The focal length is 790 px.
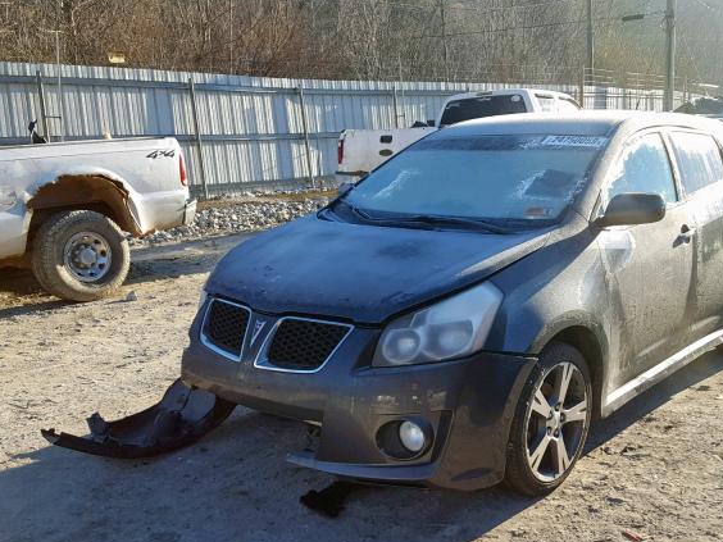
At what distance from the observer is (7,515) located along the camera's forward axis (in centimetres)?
359

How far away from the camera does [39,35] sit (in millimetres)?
19270

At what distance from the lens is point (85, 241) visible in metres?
7.97

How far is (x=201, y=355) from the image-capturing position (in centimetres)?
366

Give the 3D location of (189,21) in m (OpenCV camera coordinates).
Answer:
(-5.26, -7.63, 24.47)

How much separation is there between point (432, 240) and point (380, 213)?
668 millimetres

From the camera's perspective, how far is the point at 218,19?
25.2 m

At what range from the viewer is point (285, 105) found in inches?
776

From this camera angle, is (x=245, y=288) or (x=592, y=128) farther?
(x=592, y=128)

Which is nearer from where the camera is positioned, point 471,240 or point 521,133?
point 471,240

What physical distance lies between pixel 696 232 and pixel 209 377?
2.87 metres

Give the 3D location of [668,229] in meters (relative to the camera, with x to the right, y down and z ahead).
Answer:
(1.67, -0.22, 4.29)

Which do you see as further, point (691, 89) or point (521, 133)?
point (691, 89)

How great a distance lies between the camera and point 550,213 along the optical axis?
3870mm

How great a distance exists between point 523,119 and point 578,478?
2.14 metres

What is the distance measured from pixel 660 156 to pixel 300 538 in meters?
2.94

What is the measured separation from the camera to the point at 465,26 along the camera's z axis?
4203cm

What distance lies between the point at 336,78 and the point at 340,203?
26.9 m

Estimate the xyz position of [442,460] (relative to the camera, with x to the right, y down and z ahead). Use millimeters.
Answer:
(320, 747, 3102)

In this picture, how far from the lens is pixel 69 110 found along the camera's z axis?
50.6 feet

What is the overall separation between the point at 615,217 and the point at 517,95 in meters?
9.74

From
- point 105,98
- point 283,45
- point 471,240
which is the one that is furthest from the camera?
point 283,45

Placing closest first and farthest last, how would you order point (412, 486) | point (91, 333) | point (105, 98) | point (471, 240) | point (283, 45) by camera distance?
1. point (412, 486)
2. point (471, 240)
3. point (91, 333)
4. point (105, 98)
5. point (283, 45)
